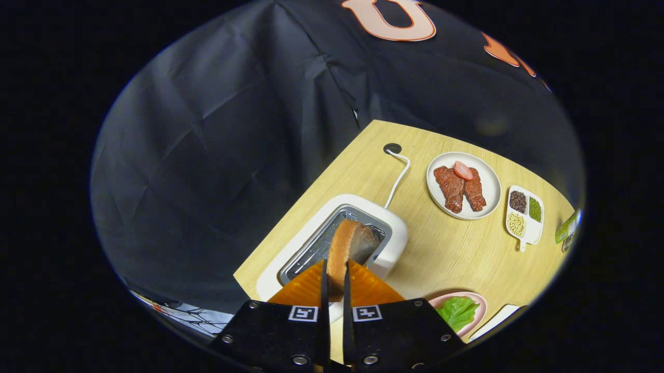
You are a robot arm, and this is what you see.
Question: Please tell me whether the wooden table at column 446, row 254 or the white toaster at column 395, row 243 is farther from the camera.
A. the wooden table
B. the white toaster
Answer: A

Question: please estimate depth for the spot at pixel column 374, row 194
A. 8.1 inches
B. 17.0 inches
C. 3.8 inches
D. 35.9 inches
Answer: B

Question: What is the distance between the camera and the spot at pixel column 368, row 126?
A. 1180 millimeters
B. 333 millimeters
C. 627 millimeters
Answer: C

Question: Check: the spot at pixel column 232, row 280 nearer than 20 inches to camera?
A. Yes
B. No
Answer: B

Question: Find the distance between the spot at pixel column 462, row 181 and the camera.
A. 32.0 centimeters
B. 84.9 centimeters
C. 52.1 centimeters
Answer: A

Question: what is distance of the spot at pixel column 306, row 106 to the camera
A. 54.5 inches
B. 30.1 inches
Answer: B

